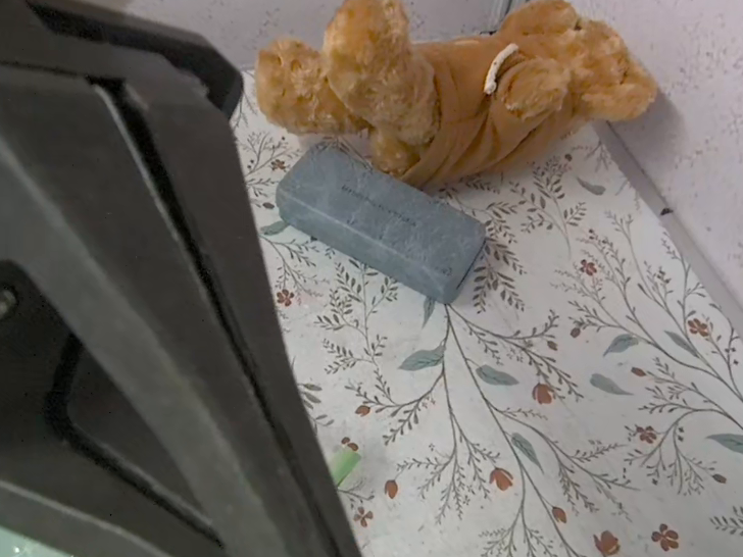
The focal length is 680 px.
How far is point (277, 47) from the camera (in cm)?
54.4
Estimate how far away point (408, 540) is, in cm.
43.8
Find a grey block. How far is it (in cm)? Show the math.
Location: (415, 240)
Endpoints: (288, 174), (472, 268)
Size in the image = √((472 − 288)² + (268 − 174)²) = 207 px
True size ≈ 16.2 cm
Distance = focal length × true size ÷ size in the image = 680 × 16.2 ÷ 207 = 53.2 cm
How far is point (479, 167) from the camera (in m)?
0.579
